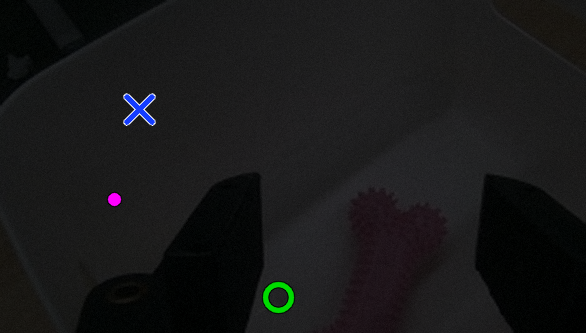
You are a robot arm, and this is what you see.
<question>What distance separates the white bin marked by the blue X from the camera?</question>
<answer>about 21.3cm</answer>
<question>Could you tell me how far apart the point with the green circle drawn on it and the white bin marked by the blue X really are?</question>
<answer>about 13.2cm</answer>
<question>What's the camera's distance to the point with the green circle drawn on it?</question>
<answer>about 27.1cm</answer>
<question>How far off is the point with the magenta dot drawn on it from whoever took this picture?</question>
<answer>about 22.7cm</answer>
